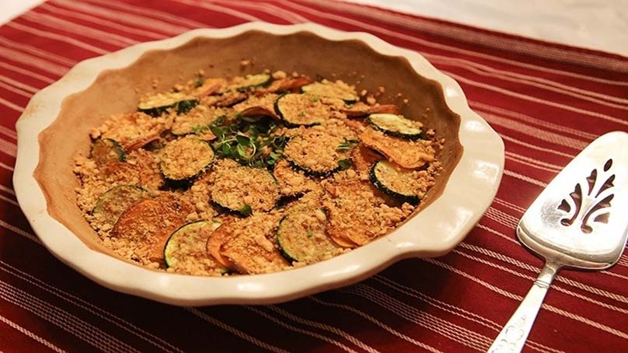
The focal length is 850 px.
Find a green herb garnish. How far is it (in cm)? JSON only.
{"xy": [249, 142], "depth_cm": 52.2}
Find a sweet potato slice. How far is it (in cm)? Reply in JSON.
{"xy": [150, 225], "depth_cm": 46.6}
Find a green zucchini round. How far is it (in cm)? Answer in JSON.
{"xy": [192, 249], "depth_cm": 44.6}
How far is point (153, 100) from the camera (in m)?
0.56
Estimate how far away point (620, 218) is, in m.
0.47
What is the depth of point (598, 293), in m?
0.45
